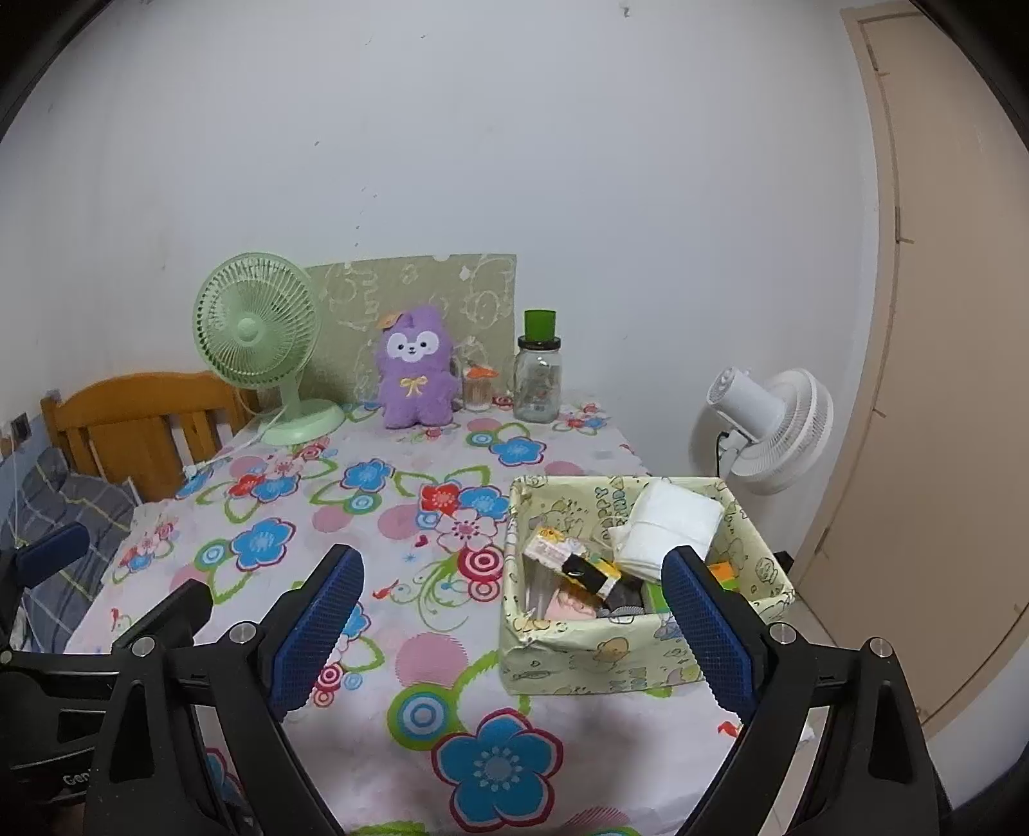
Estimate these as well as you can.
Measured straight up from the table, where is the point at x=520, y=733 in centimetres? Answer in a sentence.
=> Measured up from the table, the point at x=520, y=733 is at 0.0 centimetres.
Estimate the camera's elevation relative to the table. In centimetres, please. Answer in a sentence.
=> The lens's height over the table is 28.1 centimetres.
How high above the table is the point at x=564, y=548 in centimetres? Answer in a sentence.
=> Measured up from the table, the point at x=564, y=548 is at 8.5 centimetres.
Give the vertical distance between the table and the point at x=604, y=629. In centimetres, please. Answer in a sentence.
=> Measured up from the table, the point at x=604, y=629 is at 9.9 centimetres.
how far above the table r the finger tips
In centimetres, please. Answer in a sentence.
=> To bring its tips level with the table, the hand must descend 19.0 centimetres.
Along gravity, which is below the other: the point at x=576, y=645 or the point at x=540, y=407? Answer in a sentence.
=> The one that's lower is the point at x=540, y=407.
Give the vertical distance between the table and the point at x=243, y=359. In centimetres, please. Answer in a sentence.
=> Measured up from the table, the point at x=243, y=359 is at 16.6 centimetres.
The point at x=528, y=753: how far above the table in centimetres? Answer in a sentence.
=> Measured up from the table, the point at x=528, y=753 is at 0.0 centimetres.
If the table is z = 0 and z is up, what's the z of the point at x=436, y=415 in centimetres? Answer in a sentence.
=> Measured up from the table, the point at x=436, y=415 is at 1.8 centimetres.
